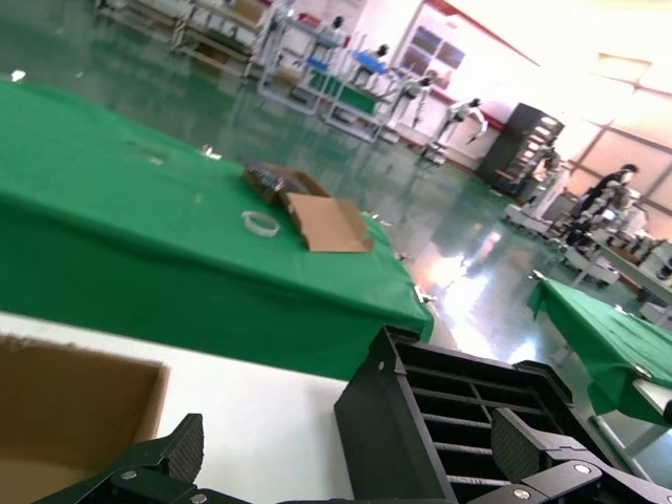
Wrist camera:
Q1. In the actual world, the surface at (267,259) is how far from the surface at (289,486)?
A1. I'd say 51.8cm.

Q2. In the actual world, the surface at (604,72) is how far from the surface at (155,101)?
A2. I'd say 715.7cm.

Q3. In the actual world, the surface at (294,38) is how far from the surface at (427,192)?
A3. I'd say 320.1cm.

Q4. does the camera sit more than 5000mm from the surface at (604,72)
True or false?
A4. true

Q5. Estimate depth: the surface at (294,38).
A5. I'd estimate 635.1cm.

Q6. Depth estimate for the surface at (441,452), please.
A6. That's 46.1cm.

